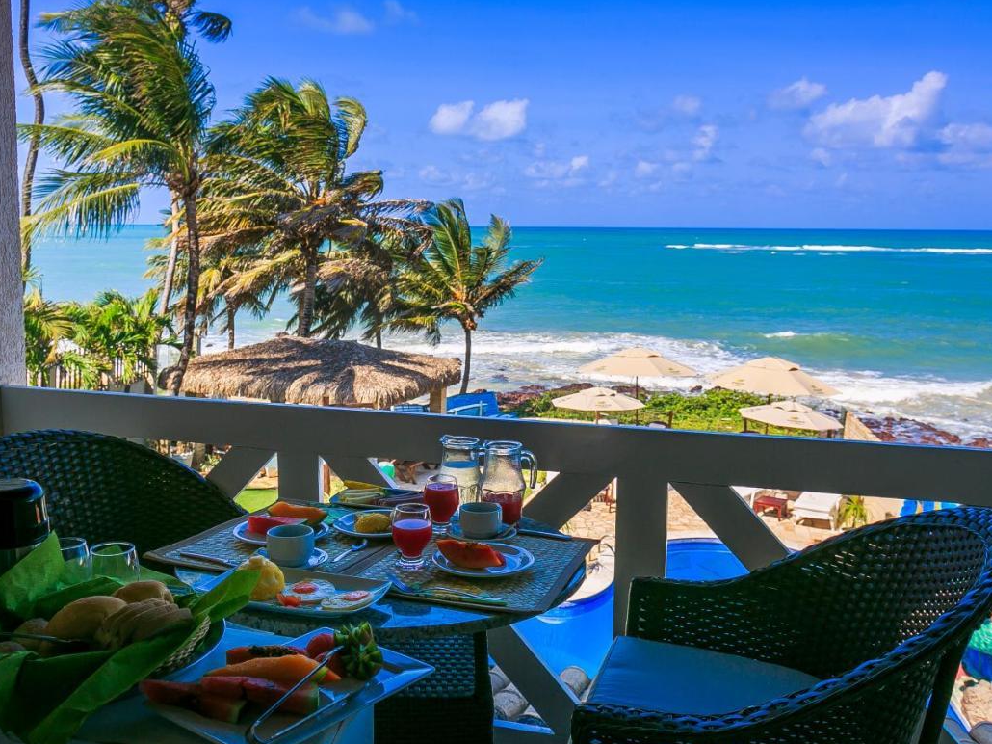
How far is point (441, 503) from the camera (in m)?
1.74
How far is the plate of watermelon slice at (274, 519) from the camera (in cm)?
173.5
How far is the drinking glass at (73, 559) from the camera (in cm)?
124.6
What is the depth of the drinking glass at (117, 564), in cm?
126.2
